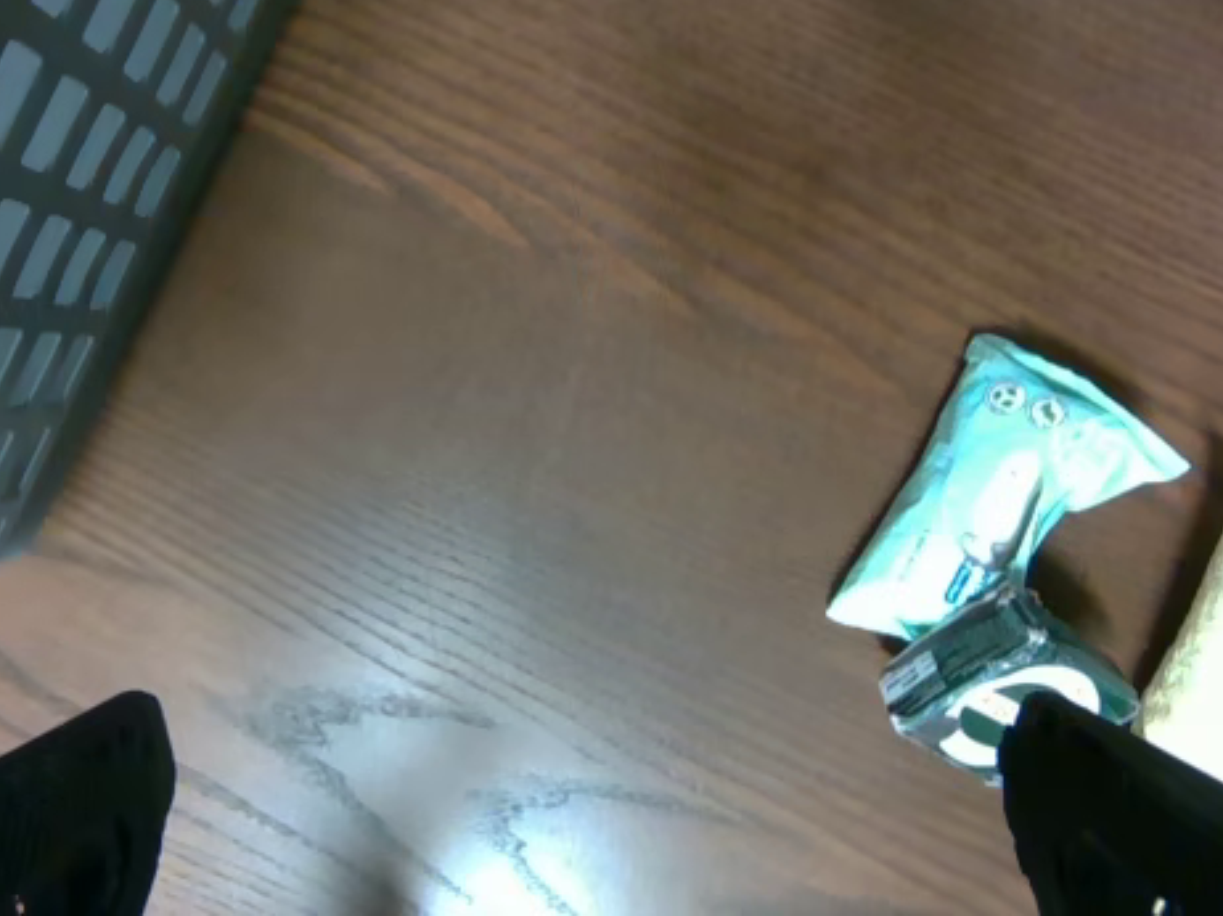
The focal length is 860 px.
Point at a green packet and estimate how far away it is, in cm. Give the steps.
Pixel: (1004, 652)
Edges: (905, 735), (1087, 644)
Size in pixels = sqrt((1087 - 905)^2 + (735 - 644)^2) = 203 px
True size: about 7.1 cm
Distance from the camera = focal length * true size / size in pixels = 860 * 7.1 / 203 = 30.1 cm
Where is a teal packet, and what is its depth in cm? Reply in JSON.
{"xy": [1039, 451], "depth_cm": 31.0}
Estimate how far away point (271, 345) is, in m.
0.351
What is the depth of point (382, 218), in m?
0.349
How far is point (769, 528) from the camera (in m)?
0.347
